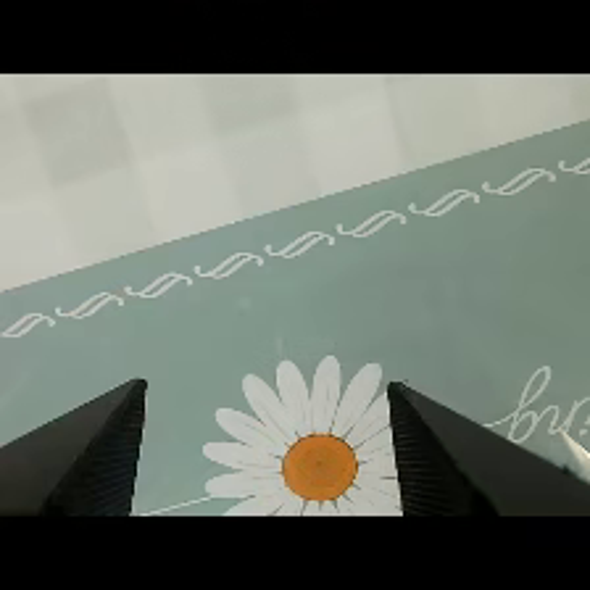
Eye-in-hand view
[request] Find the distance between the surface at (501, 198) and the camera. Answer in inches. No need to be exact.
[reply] 11 inches.
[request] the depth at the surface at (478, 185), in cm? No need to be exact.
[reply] 29 centimetres.
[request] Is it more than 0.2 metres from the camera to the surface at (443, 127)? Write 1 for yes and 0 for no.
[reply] 1
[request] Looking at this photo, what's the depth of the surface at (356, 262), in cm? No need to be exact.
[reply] 30 centimetres.
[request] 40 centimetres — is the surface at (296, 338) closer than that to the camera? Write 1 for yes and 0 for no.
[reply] 1
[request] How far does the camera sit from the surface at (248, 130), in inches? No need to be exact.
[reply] 11 inches.
